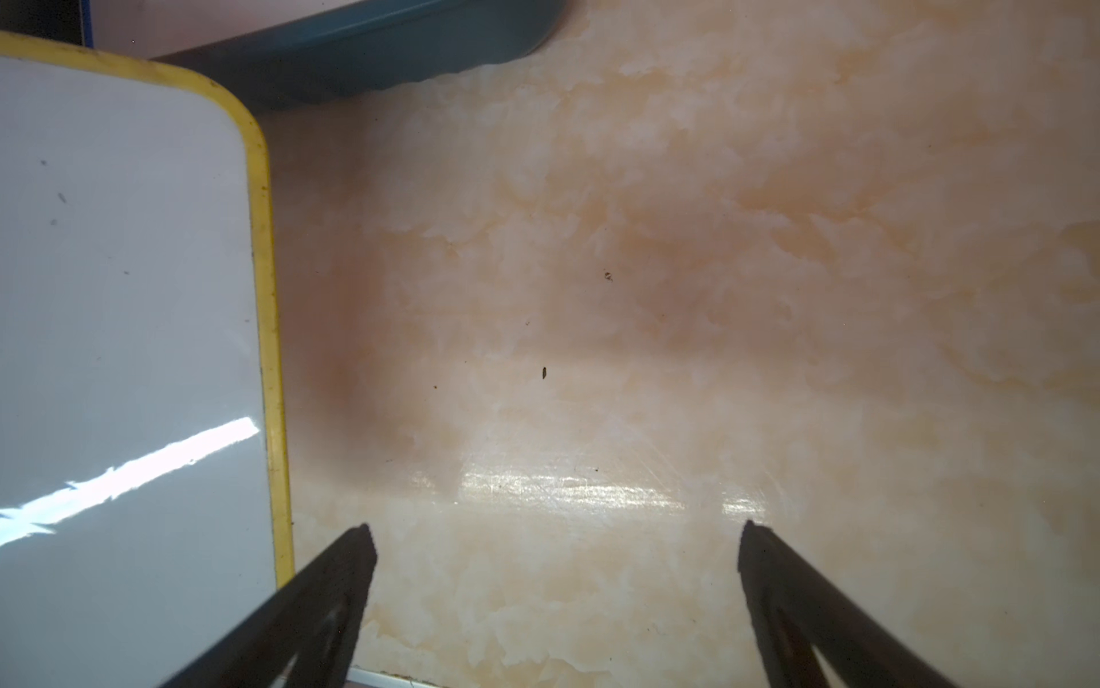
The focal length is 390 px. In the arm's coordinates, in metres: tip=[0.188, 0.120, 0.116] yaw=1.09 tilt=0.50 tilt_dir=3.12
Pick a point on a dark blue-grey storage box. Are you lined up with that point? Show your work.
Dark blue-grey storage box: at (387, 53)
Where the gripper would land: (600, 437)
Error right in the image ~ -0.105 m
Error up in the image ~ 0.179 m
Image right, in the arm's axes = (cos(yaw), sin(yaw)) = (cos(1.09), sin(1.09)) = (0.462, 0.887)
Image up, in the arm's axes = (-sin(yaw), cos(yaw)) = (-0.887, 0.462)
Move = error right * image right + error up * image up = -0.105 * (0.462, 0.887) + 0.179 * (-0.887, 0.462) = (-0.207, -0.010) m
New position = tip + move = (0.188, 0.120) + (-0.207, -0.010) = (-0.019, 0.110) m
Distance to move = sqrt((-0.207)**2 + (-0.010)**2) = 0.207 m
Lined up (within 0.02 m)? 0.207 >= 0.02, so no
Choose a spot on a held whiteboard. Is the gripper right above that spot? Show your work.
Held whiteboard: at (119, 297)
Where the gripper would land: (600, 437)
Error right in the image ~ -0.129 m
Error up in the image ~ 0.060 m
Image right, in the arm's axes = (cos(yaw), sin(yaw)) = (cos(1.09), sin(1.09)) = (0.462, 0.887)
Image up, in the arm's axes = (-sin(yaw), cos(yaw)) = (-0.887, 0.462)
Move = error right * image right + error up * image up = -0.129 * (0.462, 0.887) + 0.060 * (-0.887, 0.462) = (-0.113, -0.087) m
New position = tip + move = (0.188, 0.120) + (-0.113, -0.087) = (0.075, 0.033) m
Distance to move = sqrt((-0.113)**2 + (-0.087)**2) = 0.143 m
Lined up (within 0.02 m)? 0.143 >= 0.02, so no
